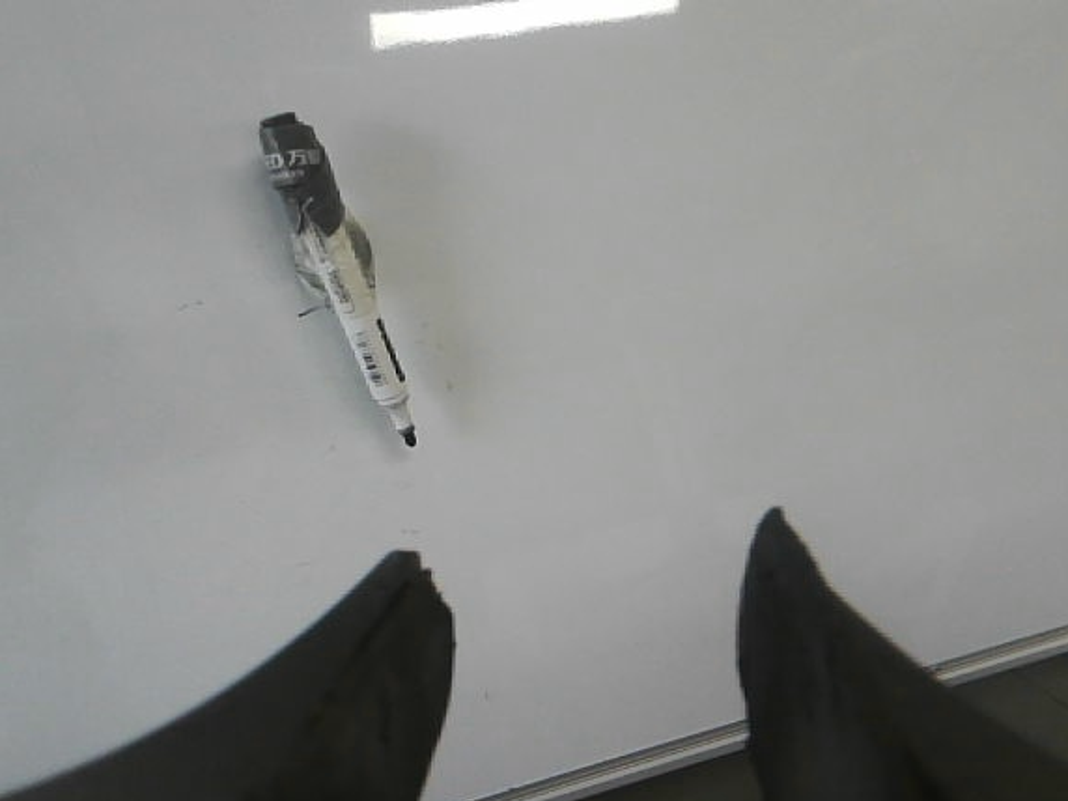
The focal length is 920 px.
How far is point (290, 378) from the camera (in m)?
0.374
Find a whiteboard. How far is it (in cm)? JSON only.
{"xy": [841, 262], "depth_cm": 42.0}
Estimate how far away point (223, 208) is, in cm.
34.6
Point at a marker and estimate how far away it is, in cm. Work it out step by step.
Pixel: (335, 260)
Edges: (290, 113), (376, 401)
Span in the image = √((376 - 290)² + (401 - 113)²) = 301 px
Real span ≈ 11.1 cm
Distance from the camera = focal length × real span / span in the image = 920 × 11.1 / 301 = 33.9 cm
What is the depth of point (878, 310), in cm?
43.2
